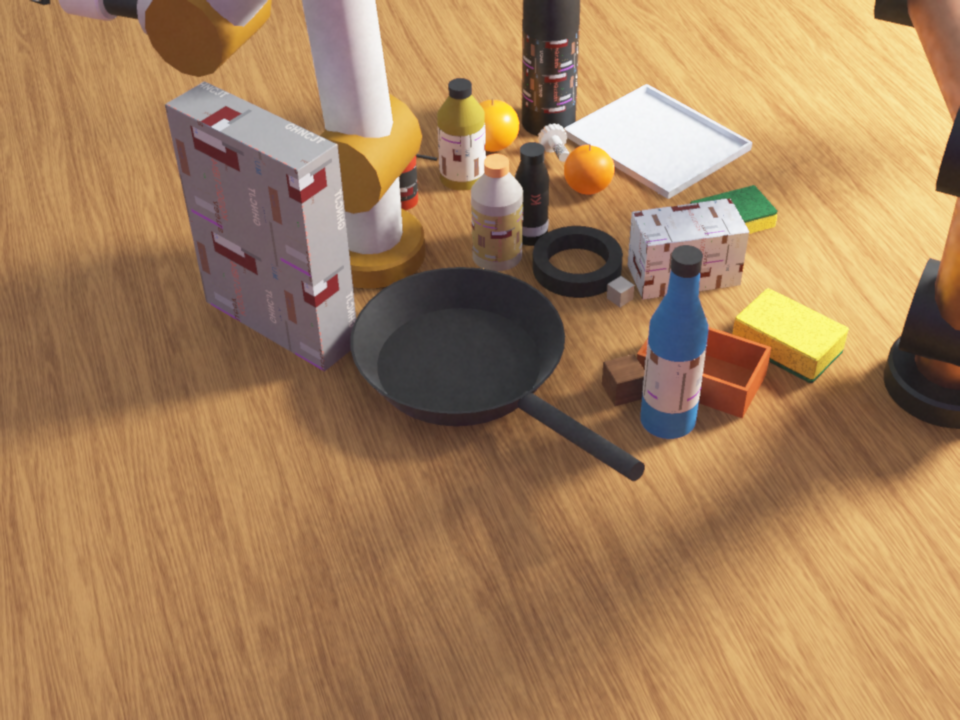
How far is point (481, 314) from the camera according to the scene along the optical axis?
1.577m

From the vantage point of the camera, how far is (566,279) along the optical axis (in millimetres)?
1590

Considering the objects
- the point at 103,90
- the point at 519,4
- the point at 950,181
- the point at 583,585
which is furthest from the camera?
the point at 519,4

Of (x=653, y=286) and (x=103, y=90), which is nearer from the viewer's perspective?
(x=653, y=286)

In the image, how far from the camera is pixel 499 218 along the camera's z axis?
158.3 centimetres

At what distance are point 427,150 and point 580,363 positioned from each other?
462 millimetres

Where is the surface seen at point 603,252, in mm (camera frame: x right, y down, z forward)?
(152, -133, 1647)

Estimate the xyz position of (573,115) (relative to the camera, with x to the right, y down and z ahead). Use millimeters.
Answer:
(129, -337, 1842)

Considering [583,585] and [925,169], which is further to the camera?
[925,169]

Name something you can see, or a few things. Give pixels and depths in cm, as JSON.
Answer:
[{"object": "tray", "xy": [659, 140], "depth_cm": 183.0}, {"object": "bottle", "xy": [676, 351], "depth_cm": 134.5}]

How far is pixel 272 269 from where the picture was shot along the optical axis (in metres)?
1.463

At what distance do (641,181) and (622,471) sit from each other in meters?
0.571

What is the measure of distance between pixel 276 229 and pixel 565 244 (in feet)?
1.336

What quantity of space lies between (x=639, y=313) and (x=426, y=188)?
14.24 inches

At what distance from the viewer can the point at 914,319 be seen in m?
1.387

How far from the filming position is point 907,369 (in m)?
1.456

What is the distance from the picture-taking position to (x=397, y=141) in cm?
152.8

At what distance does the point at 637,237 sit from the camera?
62.16 inches
